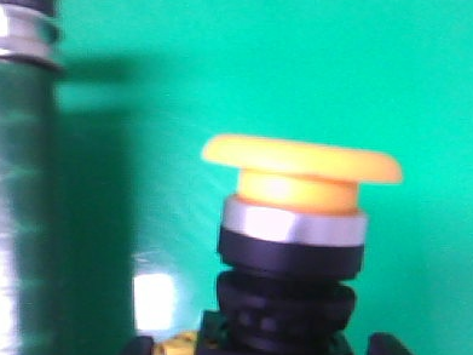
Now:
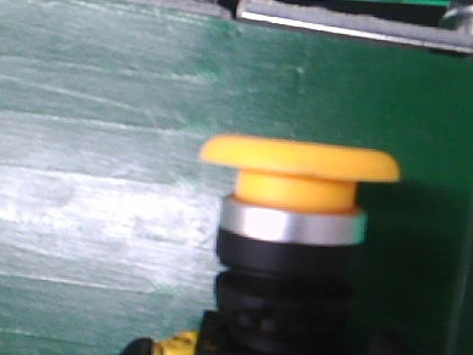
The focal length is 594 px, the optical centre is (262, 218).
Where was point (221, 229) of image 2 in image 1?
moved
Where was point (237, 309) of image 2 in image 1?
moved
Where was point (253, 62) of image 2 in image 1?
out of view
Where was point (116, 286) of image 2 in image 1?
out of view
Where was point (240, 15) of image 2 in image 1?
out of view
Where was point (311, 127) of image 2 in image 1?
out of view
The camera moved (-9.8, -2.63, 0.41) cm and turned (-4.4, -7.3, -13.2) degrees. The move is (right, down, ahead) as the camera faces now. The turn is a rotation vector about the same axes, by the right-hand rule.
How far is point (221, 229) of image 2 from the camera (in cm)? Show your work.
In image 1: it moved, so can't triangulate
Depth ≈ 11.2 cm
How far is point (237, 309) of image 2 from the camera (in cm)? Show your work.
In image 1: it moved, so can't triangulate
Depth ≈ 10.8 cm
